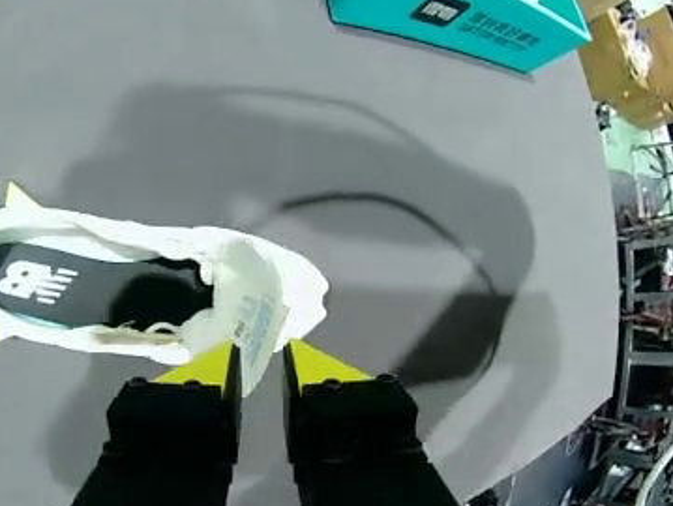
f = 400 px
> Estimate the camera's range to the dark insole near column 59, row 283. Report lengths in centimetres. A rough figure will do. Use a full sentence.
In this image, the depth of the dark insole near column 59, row 283 is roughly 23 cm.
> is the surface at column 87, row 178 behind the surface at column 377, row 347 depth-wise
no
> Give me the depth of the surface at column 119, row 315. Report lengths in centimetres. A rough figure will do. Use a full sentence.
The camera sees the surface at column 119, row 315 at a depth of 26 cm.
> Which is closer to the camera if you compare the surface at column 364, row 233 and the surface at column 113, row 338? Use a full sentence.
Depth-wise, of the surface at column 364, row 233 and the surface at column 113, row 338, the nearer is the surface at column 113, row 338.
> Estimate how far from the lens the surface at column 390, row 162 is. Report lengths in centimetres. A rough figure will do. Use a full sentence.
From where the picture was taken, the surface at column 390, row 162 is about 41 cm away.
> What distance is there between the surface at column 87, row 178 and the dark insole near column 59, row 283 (centimetres)? A rough figure will do. Use a full sentence.
Measured point to point, the surface at column 87, row 178 and the dark insole near column 59, row 283 are 10 cm apart.
> What's the camera's distance to the surface at column 403, row 17 (centimetres)? A rough figure will do. Use a full sentence.
In camera coordinates, the surface at column 403, row 17 has a depth of 39 cm.
